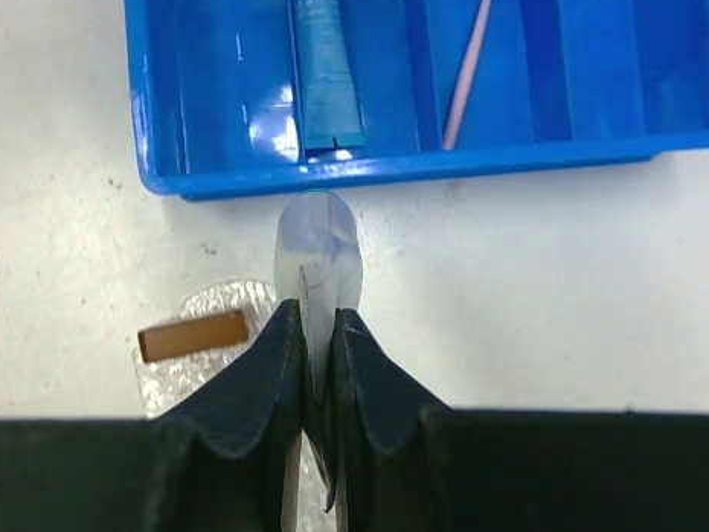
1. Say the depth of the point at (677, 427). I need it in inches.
1.4 in
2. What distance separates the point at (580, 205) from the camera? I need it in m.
0.431 m
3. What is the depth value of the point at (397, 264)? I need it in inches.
16.6 in
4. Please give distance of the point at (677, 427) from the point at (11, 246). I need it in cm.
44.5 cm
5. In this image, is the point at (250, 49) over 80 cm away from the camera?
No
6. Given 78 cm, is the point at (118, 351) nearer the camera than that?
Yes
